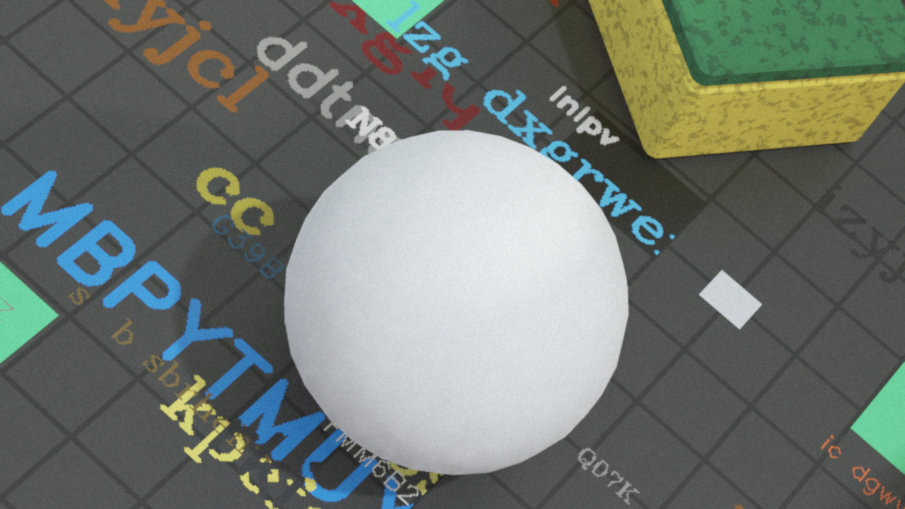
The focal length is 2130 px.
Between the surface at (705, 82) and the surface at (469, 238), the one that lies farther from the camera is the surface at (705, 82).
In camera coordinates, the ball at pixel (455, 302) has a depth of 38.0 centimeters.
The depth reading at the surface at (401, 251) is 38.4 centimeters.
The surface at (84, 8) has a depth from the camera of 46.6 centimeters.
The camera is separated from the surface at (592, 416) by 45.0 centimeters.
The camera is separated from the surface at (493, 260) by 38.2 centimeters.
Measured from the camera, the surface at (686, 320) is 47.0 centimeters away.
